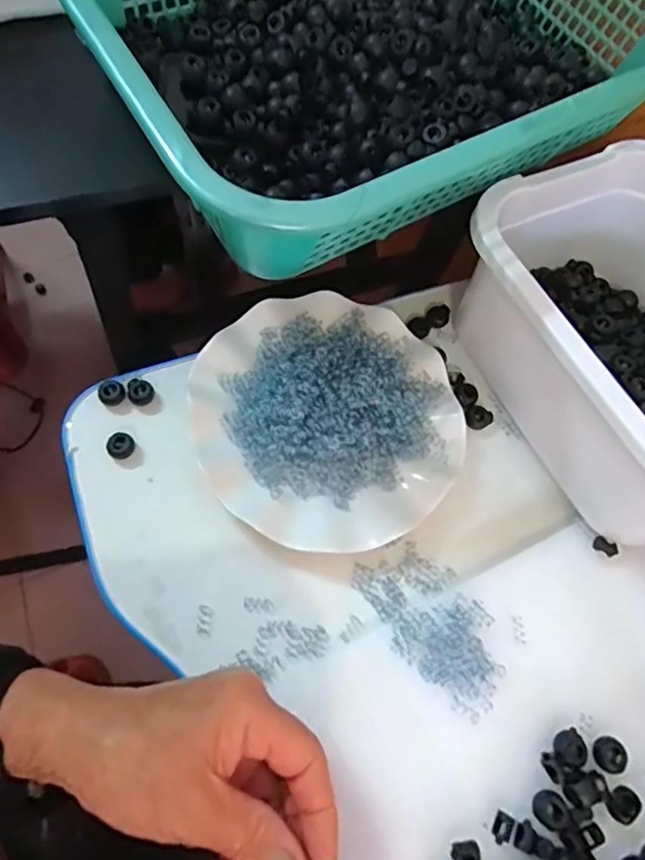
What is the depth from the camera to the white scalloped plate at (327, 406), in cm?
41.1
